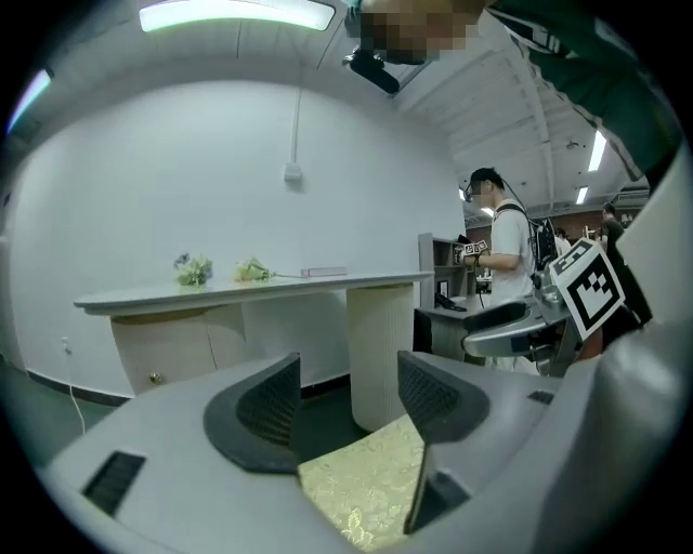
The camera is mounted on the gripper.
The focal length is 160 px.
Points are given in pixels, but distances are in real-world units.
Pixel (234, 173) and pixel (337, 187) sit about 59 cm from each other.
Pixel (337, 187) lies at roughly 94 cm from the camera.
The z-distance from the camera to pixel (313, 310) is 89 cm.
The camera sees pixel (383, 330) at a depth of 54 cm.
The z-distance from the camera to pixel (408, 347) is 56 cm.
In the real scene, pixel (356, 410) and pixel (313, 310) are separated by 56 cm, point to point.
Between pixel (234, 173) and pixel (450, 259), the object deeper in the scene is pixel (450, 259).
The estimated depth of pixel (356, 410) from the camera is 64 cm.
